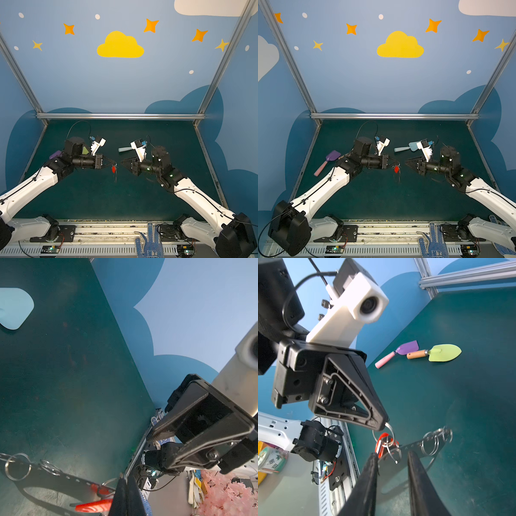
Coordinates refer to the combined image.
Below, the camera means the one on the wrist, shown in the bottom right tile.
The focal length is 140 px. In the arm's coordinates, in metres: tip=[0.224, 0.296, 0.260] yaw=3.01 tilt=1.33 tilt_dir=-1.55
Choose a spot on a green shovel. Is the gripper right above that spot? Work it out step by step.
Green shovel: at (443, 353)
Spot straight below the gripper: (469, 507)
Offset right in the image ≈ 0.062 m (as if seen from straight overhead; perspective puts the point's pixel left of the landing spot)
Offset up in the image ≈ 0.349 m
Image right, in the arm's axes = (cos(yaw), sin(yaw)) = (cos(3.01), sin(3.01)) = (-0.991, 0.131)
Image up, in the arm's axes = (-sin(yaw), cos(yaw)) = (-0.131, -0.991)
Move = offset right × image right + offset up × image up = 0.062 × (-0.991, 0.131) + 0.349 × (-0.131, -0.991) = (-0.107, -0.338) m
Goal = tip + move = (0.224, 0.296) + (-0.107, -0.338) = (0.117, -0.042) m
Distance to move = √((-0.107)² + (-0.338)²) = 0.355 m
Lined up (within 0.02 m)? 0.355 ≥ 0.02, so no
